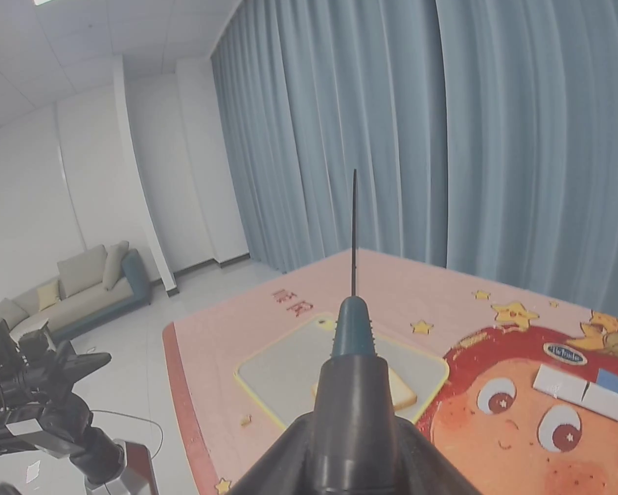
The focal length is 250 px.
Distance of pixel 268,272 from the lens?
about 3.00 m
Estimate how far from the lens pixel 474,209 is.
about 0.87 m
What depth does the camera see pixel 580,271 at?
about 0.55 m
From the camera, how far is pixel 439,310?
about 0.39 m
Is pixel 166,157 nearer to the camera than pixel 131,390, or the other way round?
pixel 131,390
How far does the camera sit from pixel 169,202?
about 3.28 m
